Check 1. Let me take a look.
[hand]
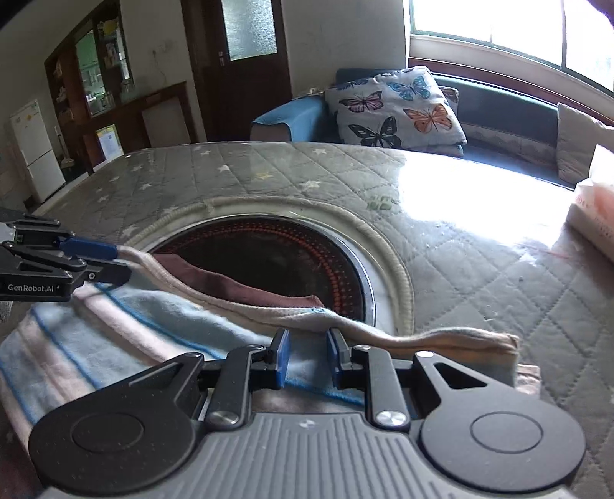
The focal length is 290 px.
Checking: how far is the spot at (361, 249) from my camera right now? 236 mm
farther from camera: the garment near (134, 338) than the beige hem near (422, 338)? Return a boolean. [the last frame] True
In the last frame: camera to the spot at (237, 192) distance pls 332 mm
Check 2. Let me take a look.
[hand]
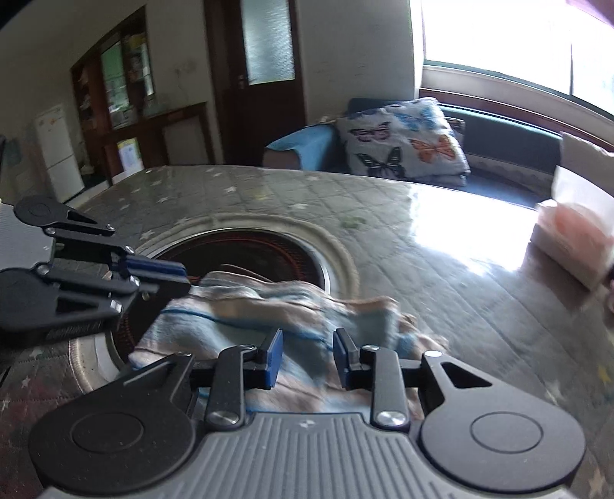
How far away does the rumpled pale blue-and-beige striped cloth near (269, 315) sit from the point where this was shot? 187 mm
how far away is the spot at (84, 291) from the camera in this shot 122 mm
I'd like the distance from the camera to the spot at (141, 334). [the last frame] 231 mm
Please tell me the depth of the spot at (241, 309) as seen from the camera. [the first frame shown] 184 mm
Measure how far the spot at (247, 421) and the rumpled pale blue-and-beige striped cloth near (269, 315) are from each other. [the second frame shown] 132 mm
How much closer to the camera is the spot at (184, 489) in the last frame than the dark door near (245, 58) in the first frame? 1754 mm
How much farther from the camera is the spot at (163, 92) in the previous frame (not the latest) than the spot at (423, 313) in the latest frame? 1532 mm
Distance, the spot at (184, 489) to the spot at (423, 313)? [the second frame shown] 225 mm
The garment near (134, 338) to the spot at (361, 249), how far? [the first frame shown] 190 mm
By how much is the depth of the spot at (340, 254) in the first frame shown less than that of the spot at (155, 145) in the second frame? 2297 mm
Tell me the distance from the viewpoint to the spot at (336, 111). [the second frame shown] 1746 mm
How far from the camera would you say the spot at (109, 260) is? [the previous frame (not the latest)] 204 mm
